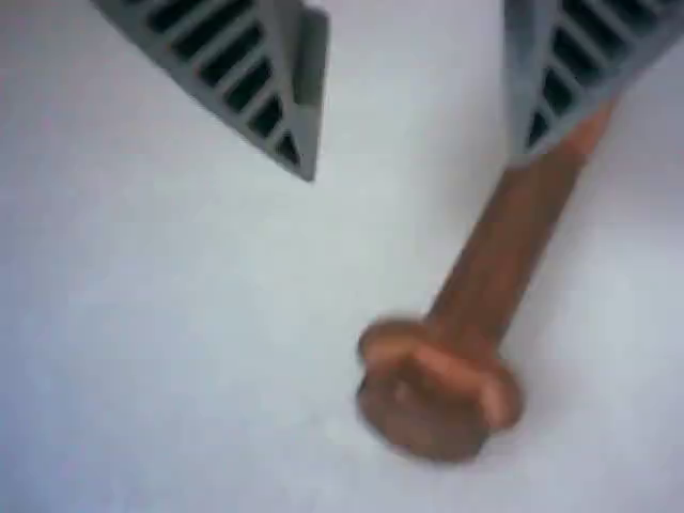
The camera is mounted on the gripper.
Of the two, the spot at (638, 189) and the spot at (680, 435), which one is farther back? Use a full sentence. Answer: Of the spot at (638, 189) and the spot at (680, 435), the camera is farther from the spot at (680, 435).
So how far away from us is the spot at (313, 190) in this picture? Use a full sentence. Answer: In camera coordinates, the spot at (313, 190) has a depth of 14.8 centimetres.
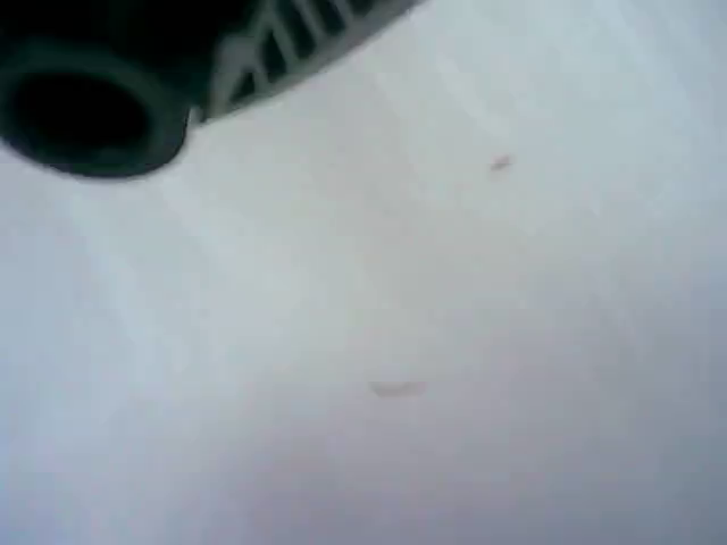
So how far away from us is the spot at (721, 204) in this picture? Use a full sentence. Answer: In camera coordinates, the spot at (721, 204) has a depth of 19.4 centimetres.
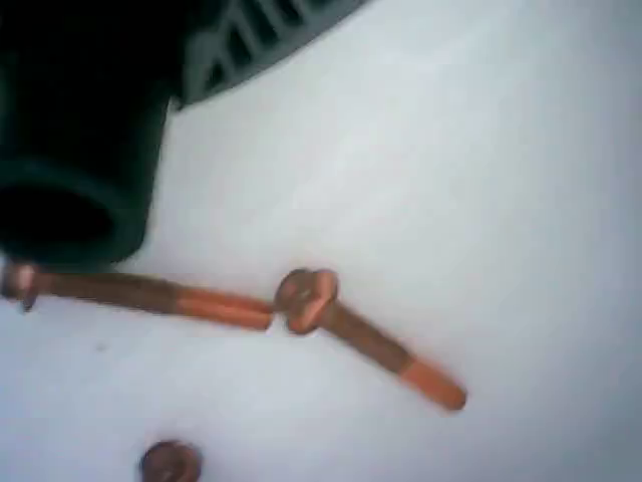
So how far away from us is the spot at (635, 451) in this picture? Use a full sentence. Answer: In camera coordinates, the spot at (635, 451) has a depth of 21.0 centimetres.
